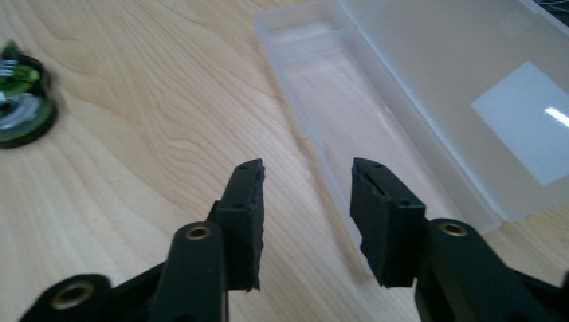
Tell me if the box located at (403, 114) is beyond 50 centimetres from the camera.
No.

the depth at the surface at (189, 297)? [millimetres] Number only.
50

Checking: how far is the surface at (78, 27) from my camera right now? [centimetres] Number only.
25.4

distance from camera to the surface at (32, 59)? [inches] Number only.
8.5

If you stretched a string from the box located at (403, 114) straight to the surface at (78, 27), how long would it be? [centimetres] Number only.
28.2

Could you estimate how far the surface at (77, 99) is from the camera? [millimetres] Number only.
212

